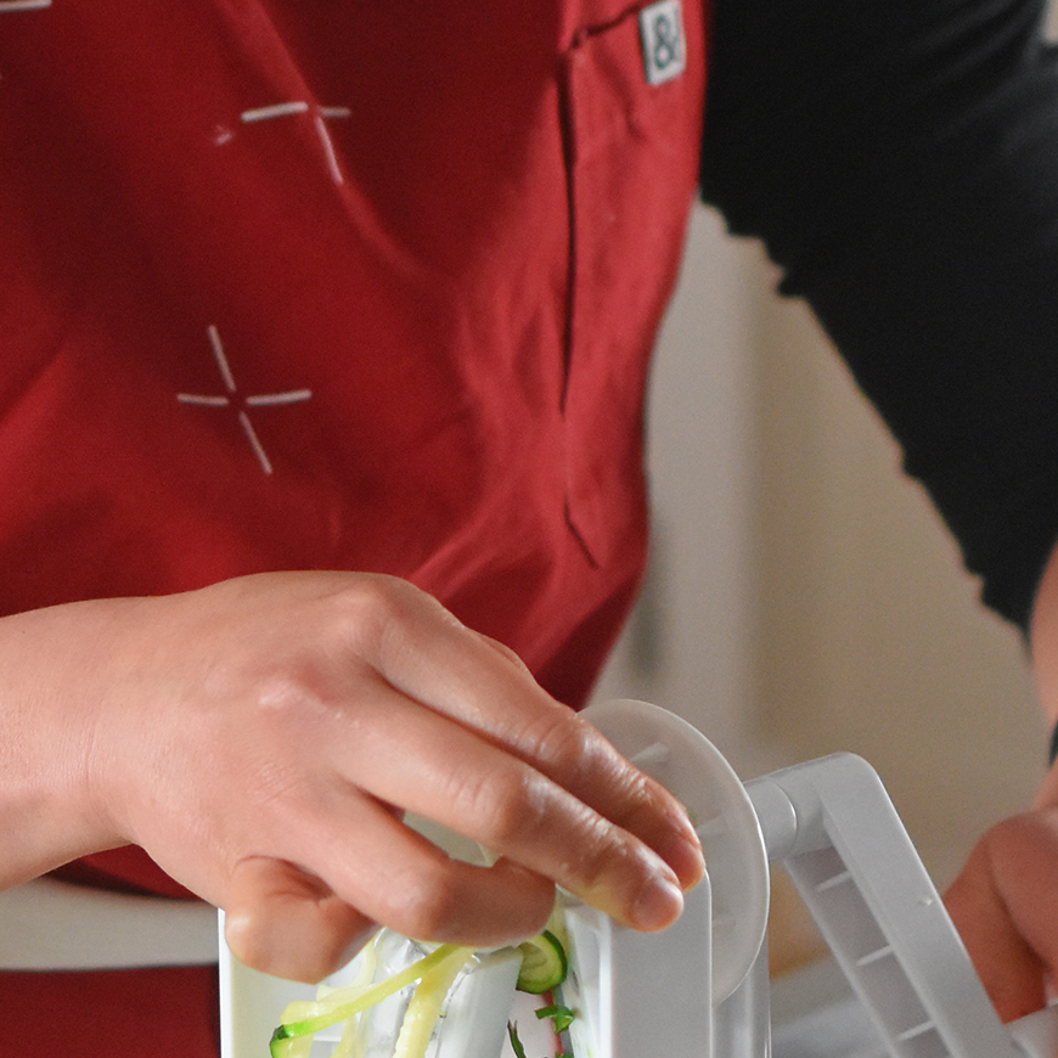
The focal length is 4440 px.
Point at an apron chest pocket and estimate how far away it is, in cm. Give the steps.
Position in the image: (619, 249)
Endpoints: (597, 561), (647, 3)
Size in the image = √((647 - 597)² + (561 - 3)²) = 560 px
Physical size ≈ 16.8 cm
Distance = focal length × physical size / size in the image = 4440 × 16.8 / 560 = 133.2 cm
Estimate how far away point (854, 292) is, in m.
1.507
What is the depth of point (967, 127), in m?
1.461
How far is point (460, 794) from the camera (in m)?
0.922
